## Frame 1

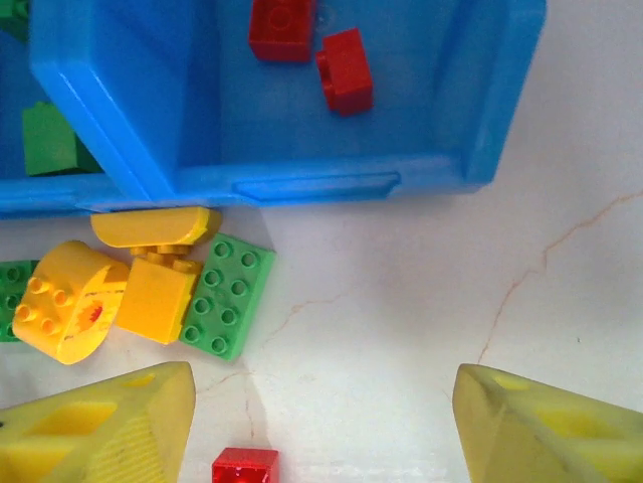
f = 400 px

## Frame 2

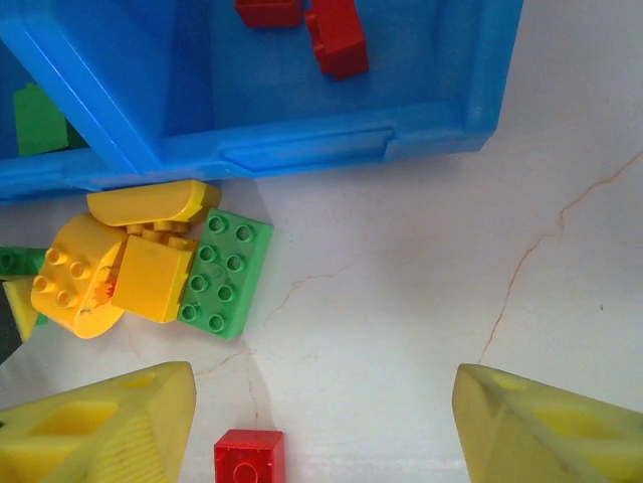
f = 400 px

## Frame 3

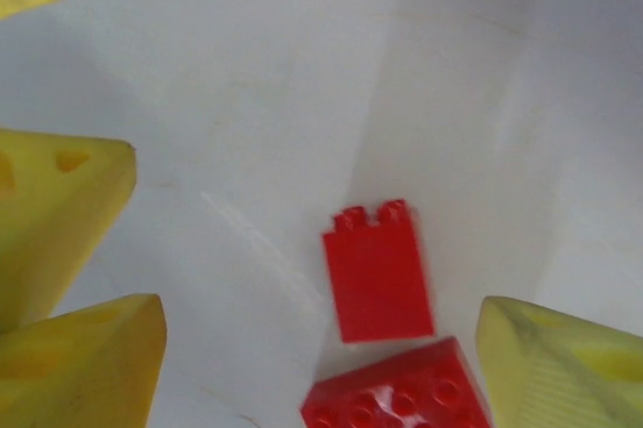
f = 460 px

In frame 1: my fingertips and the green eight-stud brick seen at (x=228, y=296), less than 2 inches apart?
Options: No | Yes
No
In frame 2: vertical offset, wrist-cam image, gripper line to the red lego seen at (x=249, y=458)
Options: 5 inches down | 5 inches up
5 inches down
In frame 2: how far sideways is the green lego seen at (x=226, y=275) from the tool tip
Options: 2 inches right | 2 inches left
2 inches left
